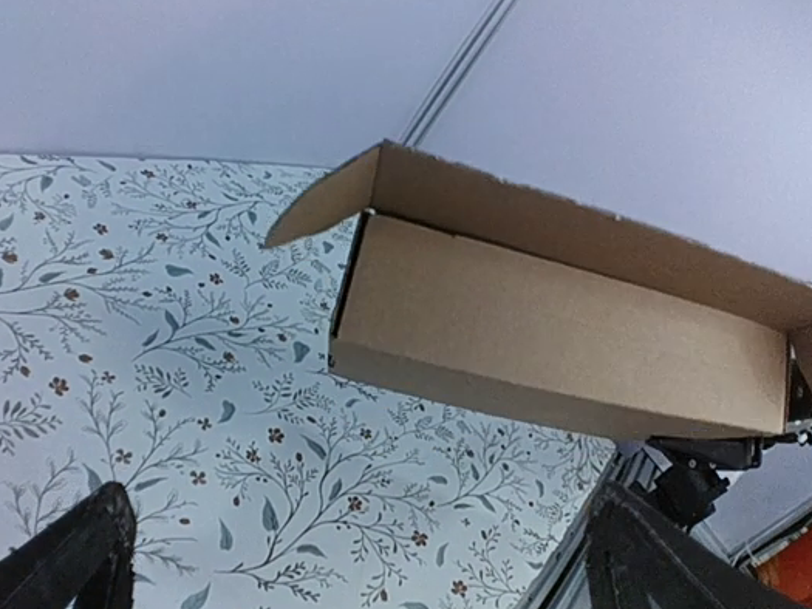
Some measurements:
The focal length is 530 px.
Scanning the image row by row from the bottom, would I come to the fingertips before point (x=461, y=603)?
Nope

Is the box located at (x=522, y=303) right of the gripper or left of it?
Right

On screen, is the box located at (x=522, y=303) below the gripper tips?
Nope

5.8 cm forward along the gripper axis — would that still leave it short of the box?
Yep

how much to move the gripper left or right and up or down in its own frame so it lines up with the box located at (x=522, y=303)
7.2 cm right; 3.1 cm down

